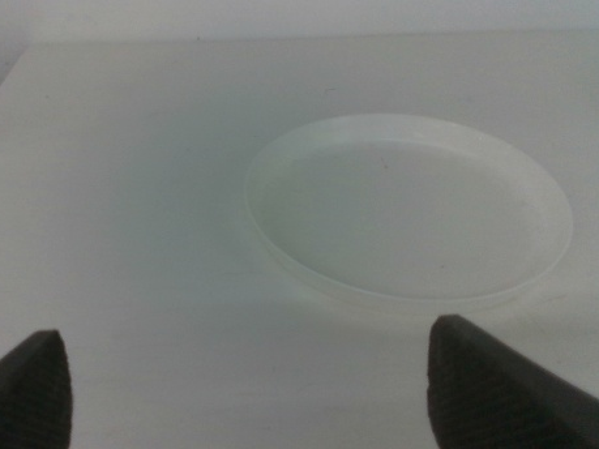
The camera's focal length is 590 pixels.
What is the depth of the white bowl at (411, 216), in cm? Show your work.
Physical span ≈ 19.2 cm
Edges: (245, 175), (568, 246)
Span in pixels = √((568 - 245)² + (246 - 175)²) = 331 px
Distance from the camera = focal length · physical span / span in pixels = 590 · 19.2 / 331 = 34.2 cm
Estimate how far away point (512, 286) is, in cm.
31.4
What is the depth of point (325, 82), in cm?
52.7
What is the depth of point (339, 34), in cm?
61.1
